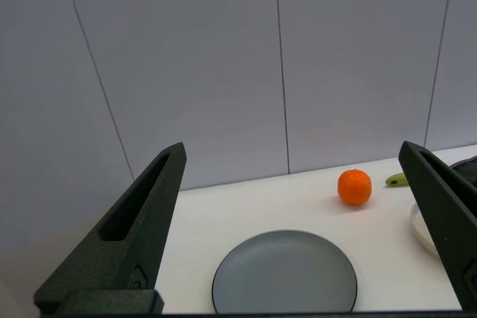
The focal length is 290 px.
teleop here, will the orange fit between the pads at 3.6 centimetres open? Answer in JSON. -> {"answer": false}
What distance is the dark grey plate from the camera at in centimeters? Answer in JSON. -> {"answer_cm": 47.2}
